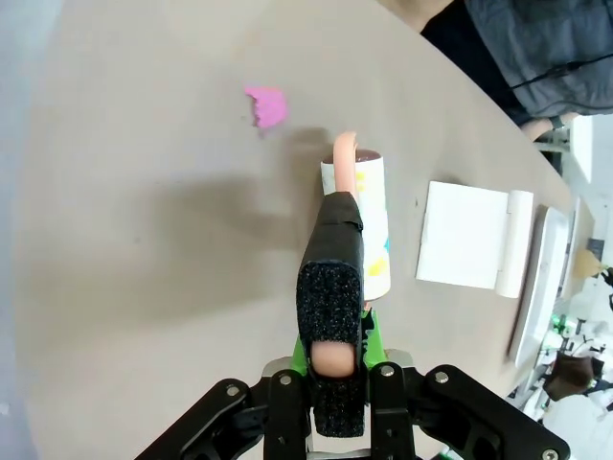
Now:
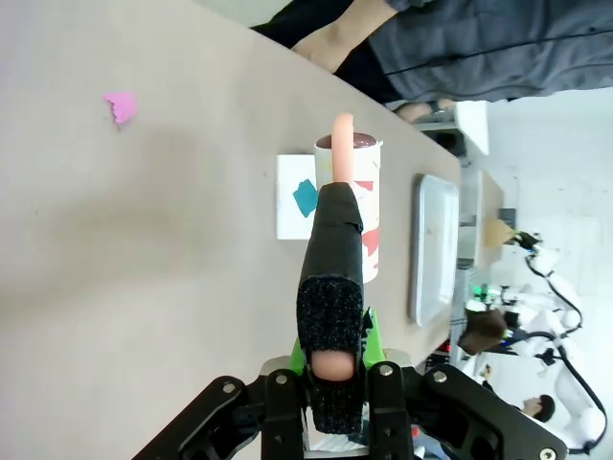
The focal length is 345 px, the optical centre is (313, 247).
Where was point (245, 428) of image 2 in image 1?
on the gripper
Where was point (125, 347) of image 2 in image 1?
hidden
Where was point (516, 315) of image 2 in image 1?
[602, 364]
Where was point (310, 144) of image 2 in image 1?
[463, 173]
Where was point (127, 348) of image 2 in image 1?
hidden
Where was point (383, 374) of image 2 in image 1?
on the gripper
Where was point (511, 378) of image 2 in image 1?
[568, 413]
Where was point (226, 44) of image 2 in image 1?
[388, 42]
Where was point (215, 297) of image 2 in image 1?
hidden
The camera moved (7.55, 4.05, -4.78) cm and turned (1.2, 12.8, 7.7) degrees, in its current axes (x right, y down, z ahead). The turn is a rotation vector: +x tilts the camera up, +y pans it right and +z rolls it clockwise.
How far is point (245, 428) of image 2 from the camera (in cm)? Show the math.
Same point in image 1: it moves with the camera, so can't triangulate
Depth by eye ≈ 10.1 cm
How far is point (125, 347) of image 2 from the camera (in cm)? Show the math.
Same point in image 1: hidden, so can't triangulate
Depth by eye ≈ 27.2 cm
